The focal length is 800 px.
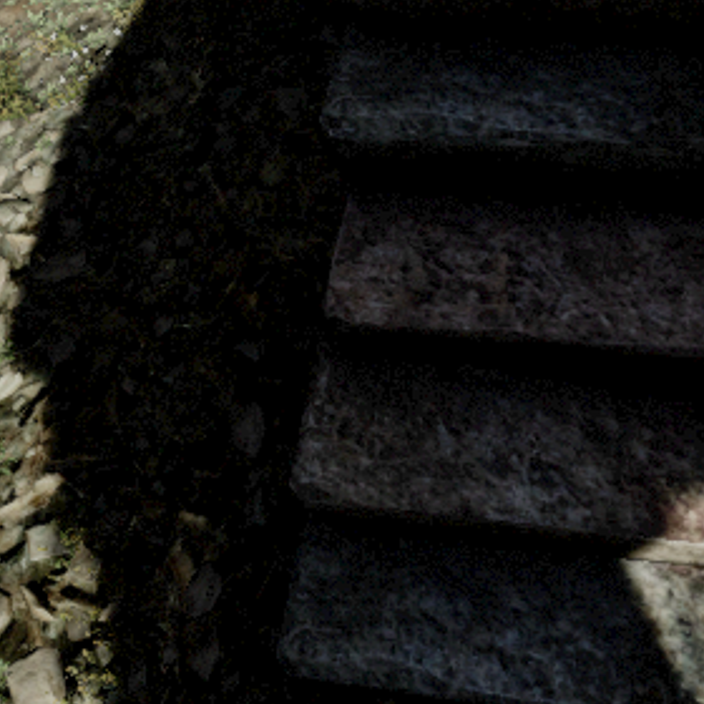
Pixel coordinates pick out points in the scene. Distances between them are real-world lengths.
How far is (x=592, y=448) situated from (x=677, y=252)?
0.75 meters

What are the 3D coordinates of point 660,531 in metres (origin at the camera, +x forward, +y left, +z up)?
(2.76, -1.01, -0.55)

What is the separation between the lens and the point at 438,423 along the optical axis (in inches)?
118

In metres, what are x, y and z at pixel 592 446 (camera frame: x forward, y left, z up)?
(2.89, -0.84, -0.30)

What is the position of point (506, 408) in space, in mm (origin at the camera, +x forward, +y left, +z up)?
(2994, -567, -178)

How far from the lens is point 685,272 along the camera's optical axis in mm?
2775

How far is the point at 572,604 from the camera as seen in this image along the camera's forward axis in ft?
9.85

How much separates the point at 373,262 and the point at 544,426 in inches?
33.1

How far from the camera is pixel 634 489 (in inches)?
111

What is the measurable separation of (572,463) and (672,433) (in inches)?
14.5

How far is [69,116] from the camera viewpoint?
15.6 feet

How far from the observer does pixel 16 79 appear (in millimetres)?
4971

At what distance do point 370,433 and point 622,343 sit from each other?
940mm

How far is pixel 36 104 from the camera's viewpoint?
4828mm

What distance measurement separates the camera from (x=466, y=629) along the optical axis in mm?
3026

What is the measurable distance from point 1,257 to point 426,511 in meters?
2.78

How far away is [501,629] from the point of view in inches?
118
